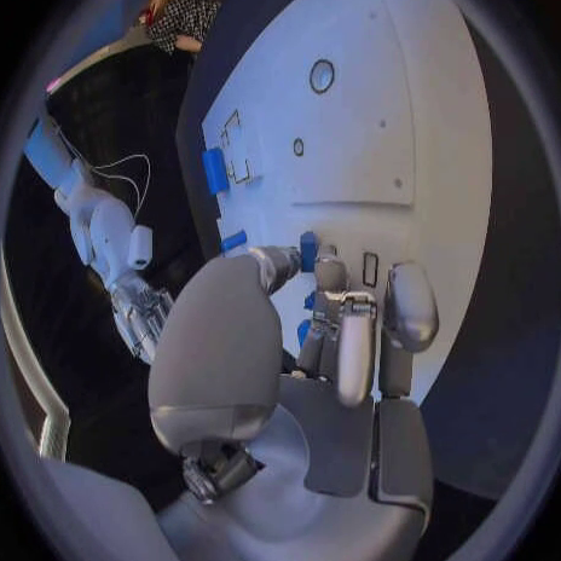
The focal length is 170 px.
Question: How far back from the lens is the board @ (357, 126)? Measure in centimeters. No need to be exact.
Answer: Around 8 centimeters.

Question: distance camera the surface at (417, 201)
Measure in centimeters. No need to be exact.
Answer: 8 centimeters, roughly.

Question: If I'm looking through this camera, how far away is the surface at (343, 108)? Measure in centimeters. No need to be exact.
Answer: Its depth is about 8 centimeters.

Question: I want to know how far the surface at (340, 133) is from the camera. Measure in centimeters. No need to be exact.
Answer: 9 centimeters from the camera.

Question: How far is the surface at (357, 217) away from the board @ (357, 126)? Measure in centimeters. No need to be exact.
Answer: approx 5 centimeters

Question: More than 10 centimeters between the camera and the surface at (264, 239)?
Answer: Yes.

